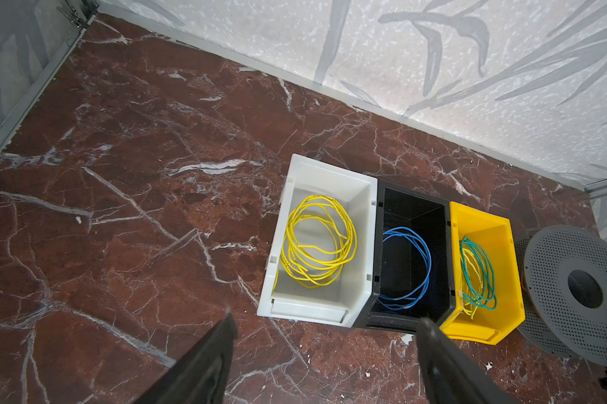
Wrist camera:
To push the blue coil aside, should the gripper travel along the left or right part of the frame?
right
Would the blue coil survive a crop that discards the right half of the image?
no
